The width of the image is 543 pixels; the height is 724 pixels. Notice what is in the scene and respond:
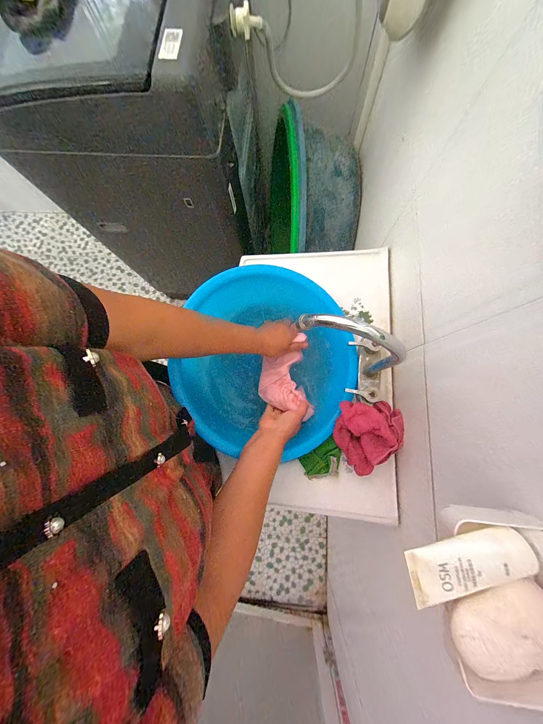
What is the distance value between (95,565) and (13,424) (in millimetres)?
110

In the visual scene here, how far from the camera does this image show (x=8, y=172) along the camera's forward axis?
4.065 feet

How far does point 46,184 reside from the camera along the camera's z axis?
0.638 meters

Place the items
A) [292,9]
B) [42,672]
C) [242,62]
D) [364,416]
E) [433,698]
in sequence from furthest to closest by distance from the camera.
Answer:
[292,9], [433,698], [242,62], [364,416], [42,672]

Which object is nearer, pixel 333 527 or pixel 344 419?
pixel 344 419

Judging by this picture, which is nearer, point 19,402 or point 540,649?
point 19,402

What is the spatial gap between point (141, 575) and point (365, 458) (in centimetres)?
37.4

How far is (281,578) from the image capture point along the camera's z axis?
112.4cm

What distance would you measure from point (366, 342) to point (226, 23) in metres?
0.724

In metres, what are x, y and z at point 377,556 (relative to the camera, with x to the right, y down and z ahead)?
(0.474, 0.873, 1.048)

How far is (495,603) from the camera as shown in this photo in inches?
7.48

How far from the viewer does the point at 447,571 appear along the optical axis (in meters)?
0.192

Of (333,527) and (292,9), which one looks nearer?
(292,9)

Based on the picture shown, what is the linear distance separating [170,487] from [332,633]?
132.4cm

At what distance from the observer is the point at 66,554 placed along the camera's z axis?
156 millimetres

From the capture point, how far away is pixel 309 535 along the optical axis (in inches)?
45.26

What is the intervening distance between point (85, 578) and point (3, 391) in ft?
0.432

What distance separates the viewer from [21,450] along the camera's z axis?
0.146 metres

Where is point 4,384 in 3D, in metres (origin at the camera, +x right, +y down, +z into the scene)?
(-0.160, 0.013, 0.141)

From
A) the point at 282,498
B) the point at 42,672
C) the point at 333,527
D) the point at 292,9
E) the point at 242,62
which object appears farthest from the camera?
the point at 333,527

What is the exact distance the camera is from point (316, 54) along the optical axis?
2.503ft

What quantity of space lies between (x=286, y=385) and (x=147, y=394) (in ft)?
1.035

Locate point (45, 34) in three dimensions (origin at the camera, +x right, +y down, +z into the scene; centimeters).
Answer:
(-45.7, -66.3, 47.3)
